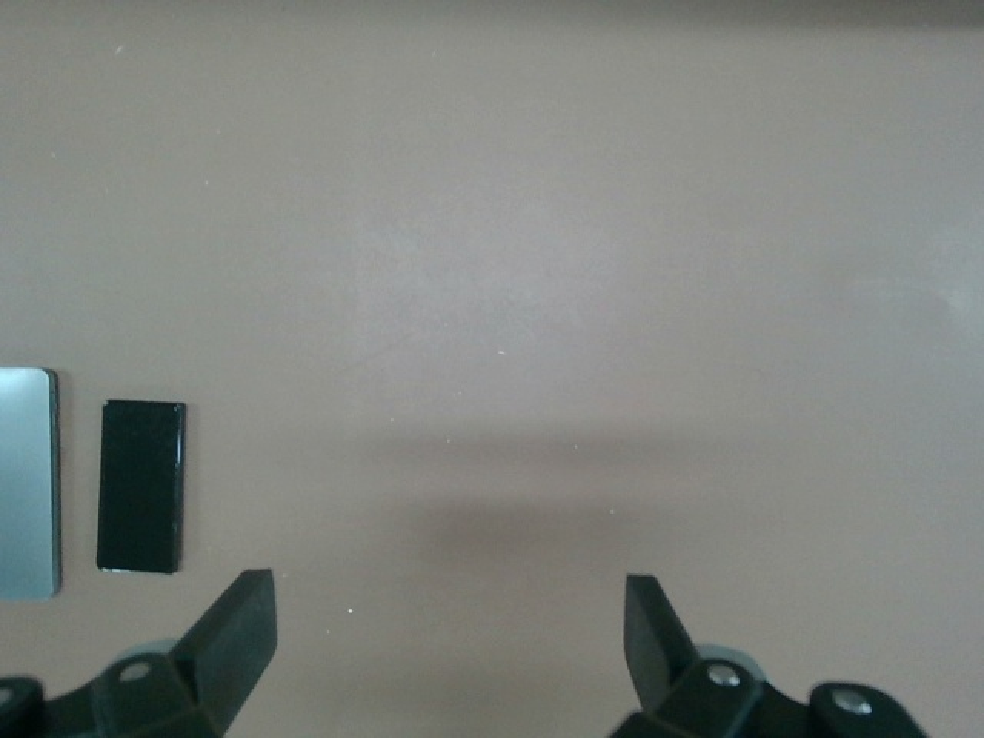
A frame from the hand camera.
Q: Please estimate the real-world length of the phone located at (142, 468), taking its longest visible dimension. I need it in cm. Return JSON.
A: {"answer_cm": 15.7}
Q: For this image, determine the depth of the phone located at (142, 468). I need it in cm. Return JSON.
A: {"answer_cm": 53.9}
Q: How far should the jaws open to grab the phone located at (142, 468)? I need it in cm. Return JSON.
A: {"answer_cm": 7.6}
